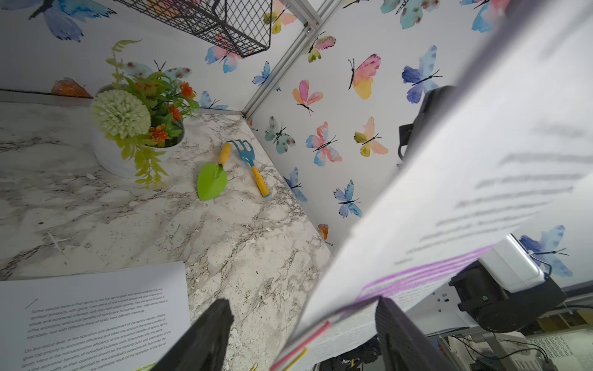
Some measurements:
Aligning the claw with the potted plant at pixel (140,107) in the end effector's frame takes 230 millimetres left and 51 millimetres up.
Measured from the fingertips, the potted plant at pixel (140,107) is 348 millimetres away.
